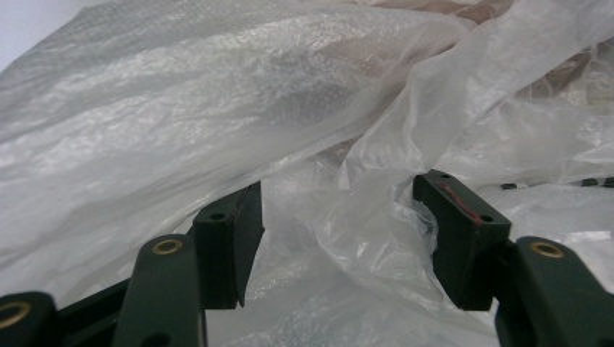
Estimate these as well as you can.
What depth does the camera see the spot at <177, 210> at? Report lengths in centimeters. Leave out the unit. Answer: 13.7
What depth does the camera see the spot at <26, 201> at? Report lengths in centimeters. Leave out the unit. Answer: 12.6
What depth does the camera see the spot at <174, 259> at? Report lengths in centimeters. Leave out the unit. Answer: 6.8
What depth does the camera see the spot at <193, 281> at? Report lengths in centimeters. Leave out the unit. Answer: 6.1
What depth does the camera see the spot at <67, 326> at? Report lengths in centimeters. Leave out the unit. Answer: 6.1
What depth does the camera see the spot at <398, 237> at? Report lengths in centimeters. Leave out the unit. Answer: 11.1
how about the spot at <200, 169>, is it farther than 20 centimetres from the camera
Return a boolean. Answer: False
